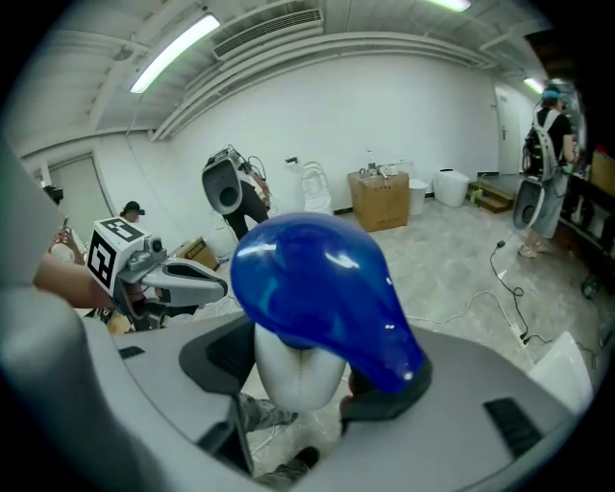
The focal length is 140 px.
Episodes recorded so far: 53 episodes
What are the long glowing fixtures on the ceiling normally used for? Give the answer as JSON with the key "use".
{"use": "lighting the room"}
How much further from the lens than point <358, 184> is point <258, 161> in cm?
56.6
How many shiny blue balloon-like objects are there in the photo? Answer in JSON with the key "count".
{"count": 1}
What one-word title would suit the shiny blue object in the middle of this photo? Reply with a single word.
Balloon
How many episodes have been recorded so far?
So far, 53 episodes have been recorded.
Please determine whether point <259, 256> is closer to the camera than point <348, 215>. Return a boolean.
true
